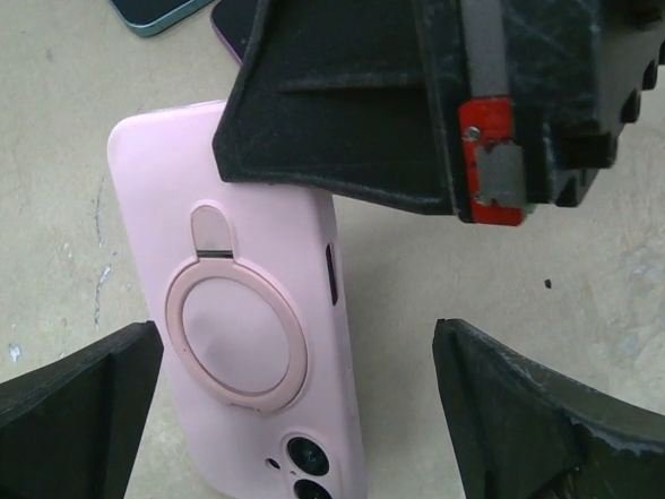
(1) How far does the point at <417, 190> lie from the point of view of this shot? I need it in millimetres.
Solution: Maybe 96mm.
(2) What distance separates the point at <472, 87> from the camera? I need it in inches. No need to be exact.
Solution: I'd say 3in.
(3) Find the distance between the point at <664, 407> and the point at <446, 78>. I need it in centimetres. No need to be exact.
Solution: Roughly 21cm in a straight line.
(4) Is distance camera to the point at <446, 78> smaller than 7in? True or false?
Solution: True
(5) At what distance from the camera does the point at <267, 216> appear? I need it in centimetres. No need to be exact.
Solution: Looks like 14cm.
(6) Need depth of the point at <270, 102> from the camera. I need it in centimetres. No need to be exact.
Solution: 12cm.
